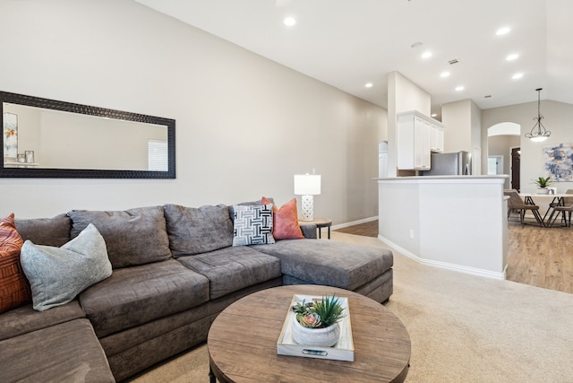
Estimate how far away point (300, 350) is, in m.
1.067
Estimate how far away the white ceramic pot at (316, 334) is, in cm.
108.1
